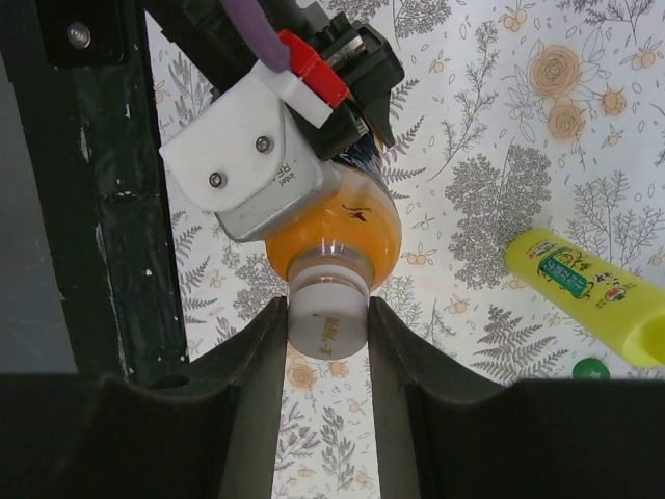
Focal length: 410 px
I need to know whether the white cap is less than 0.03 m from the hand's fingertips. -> Yes
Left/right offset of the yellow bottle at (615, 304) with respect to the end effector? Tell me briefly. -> Maybe 0.158 m to the right.
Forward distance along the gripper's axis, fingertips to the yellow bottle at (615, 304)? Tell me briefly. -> Roughly 0.042 m.
